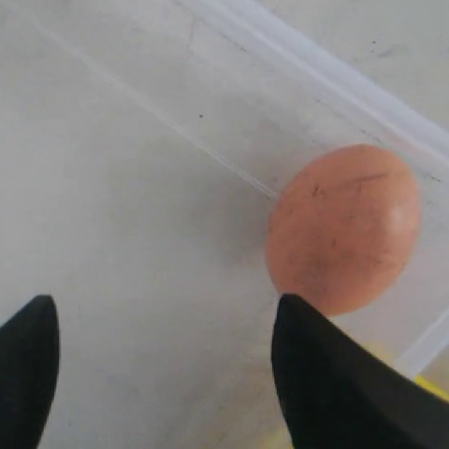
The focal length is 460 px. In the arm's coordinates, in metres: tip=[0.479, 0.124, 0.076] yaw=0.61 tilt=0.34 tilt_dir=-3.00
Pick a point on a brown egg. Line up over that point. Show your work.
Brown egg: at (343, 226)
Going straight down, the gripper lands at: (215, 252)
Offset right in the picture ≈ 0.044 m
Offset up in the picture ≈ 0.024 m
Picture right, in the arm's axes = (cos(yaw), sin(yaw)) = (cos(0.61), sin(0.61)) = (0.820, 0.573)
Picture up, in the arm's axes = (-sin(yaw), cos(yaw)) = (-0.573, 0.820)
Move = offset right · picture right + offset up · picture up = 0.044 · (0.820, 0.573) + 0.024 · (-0.573, 0.820) = (0.022, 0.045) m
Goal = tip + move = (0.479, 0.124) + (0.022, 0.045) = (0.501, 0.169) m
Length of the move = √(0.022² + 0.045²) = 0.050 m
Already lined up (within 0.02 m)? 0.050 ≥ 0.02, so no
